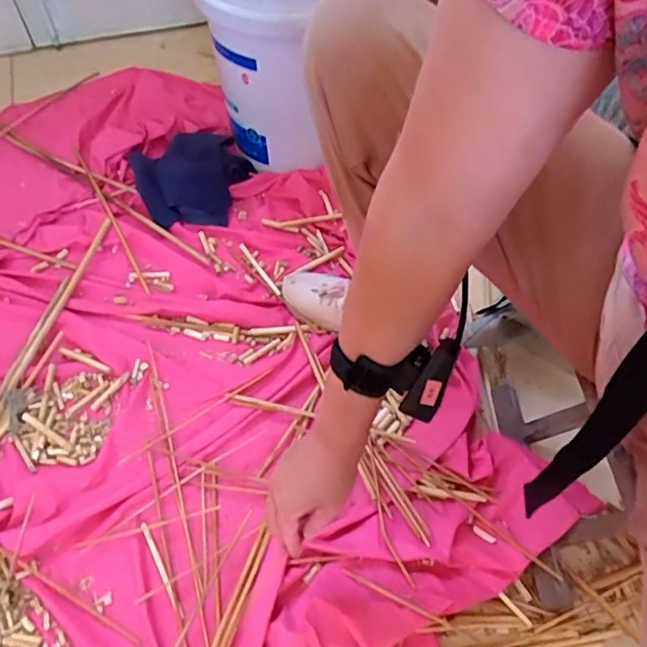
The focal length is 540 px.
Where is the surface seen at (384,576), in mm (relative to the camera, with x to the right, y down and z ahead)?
(69, 285, 593)

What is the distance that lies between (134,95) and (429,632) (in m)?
1.06

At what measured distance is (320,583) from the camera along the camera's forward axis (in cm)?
58.9

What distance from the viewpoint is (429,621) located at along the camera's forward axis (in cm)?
55.0

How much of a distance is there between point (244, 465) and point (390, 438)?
0.625ft

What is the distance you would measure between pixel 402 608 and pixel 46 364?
1.856 feet

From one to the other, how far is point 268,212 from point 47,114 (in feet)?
1.61

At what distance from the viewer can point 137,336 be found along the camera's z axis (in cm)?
79.5

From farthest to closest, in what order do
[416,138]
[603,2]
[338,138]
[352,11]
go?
1. [338,138]
2. [352,11]
3. [416,138]
4. [603,2]

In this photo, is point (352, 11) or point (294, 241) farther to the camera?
point (294, 241)

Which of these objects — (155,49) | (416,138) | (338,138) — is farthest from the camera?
(155,49)

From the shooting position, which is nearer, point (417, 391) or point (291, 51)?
point (417, 391)

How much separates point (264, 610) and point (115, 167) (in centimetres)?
77.2

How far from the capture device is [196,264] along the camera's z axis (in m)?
0.87

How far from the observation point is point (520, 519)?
0.61 meters

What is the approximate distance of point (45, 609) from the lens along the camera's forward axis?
58.5 cm

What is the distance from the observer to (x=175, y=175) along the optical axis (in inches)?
36.48

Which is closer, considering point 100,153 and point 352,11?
point 352,11

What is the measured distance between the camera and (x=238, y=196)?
0.95 metres

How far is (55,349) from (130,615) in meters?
0.38

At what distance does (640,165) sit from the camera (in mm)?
230

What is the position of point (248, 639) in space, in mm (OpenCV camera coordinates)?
(-81, 341, 567)

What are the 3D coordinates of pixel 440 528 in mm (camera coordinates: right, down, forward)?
(136, 238, 610)
